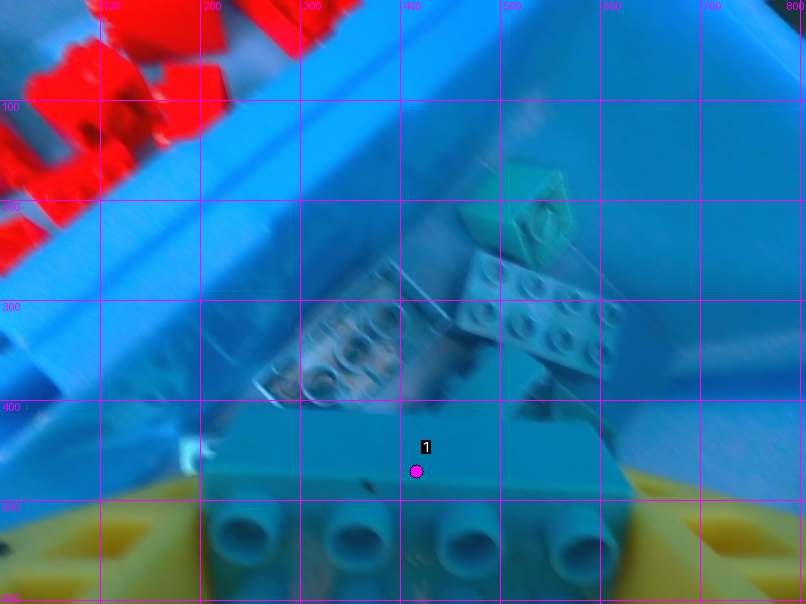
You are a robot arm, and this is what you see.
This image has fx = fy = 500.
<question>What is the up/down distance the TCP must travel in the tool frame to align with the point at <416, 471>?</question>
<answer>19 mm up</answer>
